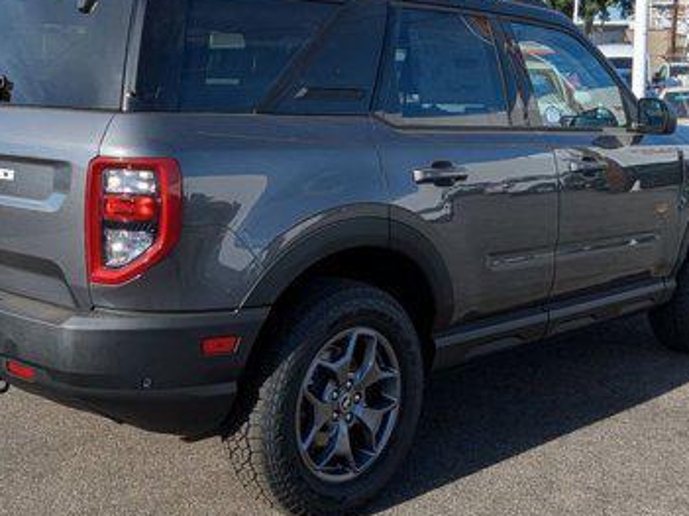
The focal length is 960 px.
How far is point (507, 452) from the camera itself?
4.10 m

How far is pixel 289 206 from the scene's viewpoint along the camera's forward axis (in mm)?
3116

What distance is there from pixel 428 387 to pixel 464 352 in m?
0.99

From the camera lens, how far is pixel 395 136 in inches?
140

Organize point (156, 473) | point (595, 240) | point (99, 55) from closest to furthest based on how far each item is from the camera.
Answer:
point (99, 55)
point (156, 473)
point (595, 240)

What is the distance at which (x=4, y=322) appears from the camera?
3.11 m

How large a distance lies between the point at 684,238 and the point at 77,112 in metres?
3.46

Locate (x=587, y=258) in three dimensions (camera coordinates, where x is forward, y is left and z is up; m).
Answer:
(4.49, -1.12, 0.00)

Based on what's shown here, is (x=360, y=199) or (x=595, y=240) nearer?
(x=360, y=199)

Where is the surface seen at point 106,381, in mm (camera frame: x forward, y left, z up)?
(2935, 724, -376)

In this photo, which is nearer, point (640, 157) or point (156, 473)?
point (156, 473)

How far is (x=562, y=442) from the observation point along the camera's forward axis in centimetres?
422

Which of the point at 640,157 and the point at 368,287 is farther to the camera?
the point at 640,157

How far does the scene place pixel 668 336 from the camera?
5458mm

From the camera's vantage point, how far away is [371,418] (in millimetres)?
3583

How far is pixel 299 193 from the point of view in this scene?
315 cm

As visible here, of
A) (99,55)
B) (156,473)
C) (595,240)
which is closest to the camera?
(99,55)

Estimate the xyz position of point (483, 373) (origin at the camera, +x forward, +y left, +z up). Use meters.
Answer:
(5.15, -0.73, -0.61)

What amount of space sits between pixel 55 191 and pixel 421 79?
1.52m

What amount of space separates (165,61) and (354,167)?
2.51ft

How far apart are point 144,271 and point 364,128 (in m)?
1.02

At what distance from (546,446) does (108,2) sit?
256cm

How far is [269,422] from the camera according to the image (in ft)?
10.5
